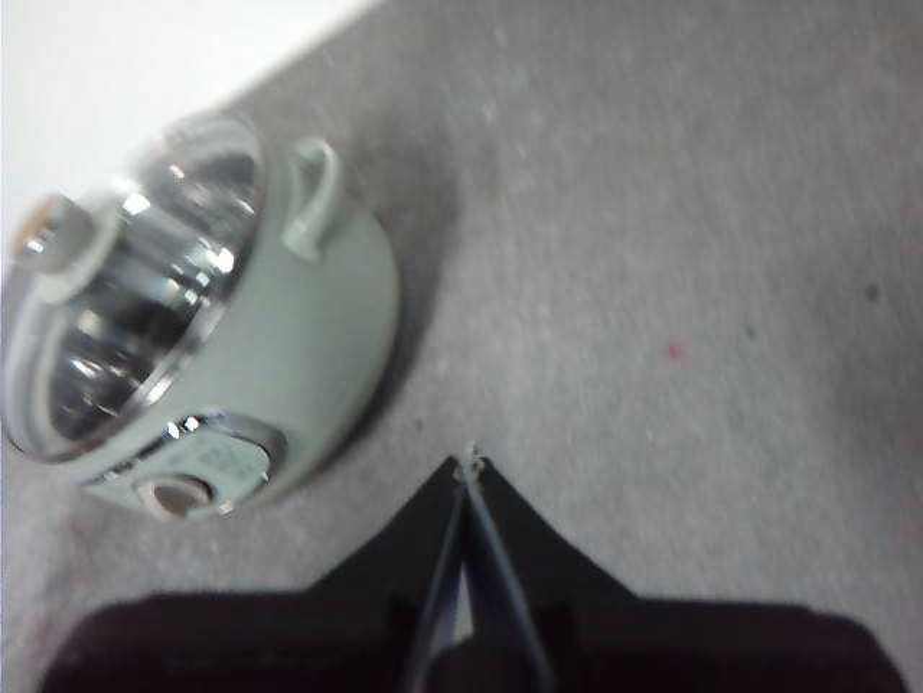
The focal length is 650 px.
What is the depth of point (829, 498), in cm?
26.3
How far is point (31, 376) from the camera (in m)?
0.421
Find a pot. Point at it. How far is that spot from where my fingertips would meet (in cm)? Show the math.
Where the fingertips would meet: pixel (472, 470), depth ≈ 13.4 cm
Pot: pixel (274, 360), depth ≈ 35.4 cm
Ahead = object depth - fingertip depth = 35.4 - 13.4 = 22.0 cm
Right of the fingertips ≈ -10.8 cm
Down from the fingertips ≈ -1.7 cm
Distance = sqrt(ahead^2 + right^2 + down^2) = sqrt(22.0^2 + (-10.8)^2 + (-1.7)^2) = 24.6 cm
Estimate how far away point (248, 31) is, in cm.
71.1
